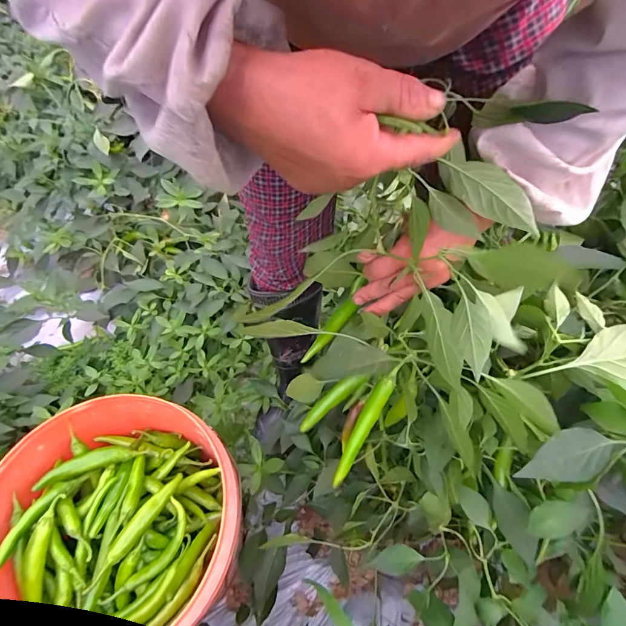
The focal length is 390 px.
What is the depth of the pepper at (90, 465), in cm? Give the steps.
Opposite edges: (32, 487), (136, 452)
True size ≈ 15.2 cm
Size in pixels = √((136 - 32)² + (487 - 452)²) = 110 px
Depth = focal length · true size / size in pixels = 390 · 15.2 / 110 = 53.9 cm
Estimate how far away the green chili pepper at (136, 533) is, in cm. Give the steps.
Opposite edges: (179, 474), (93, 581)
True size ≈ 18.2 cm
Size in pixels = √((179 - 93)² + (581 - 474)²) = 137 px
Depth = focal length · true size / size in pixels = 390 · 18.2 / 137 = 51.8 cm
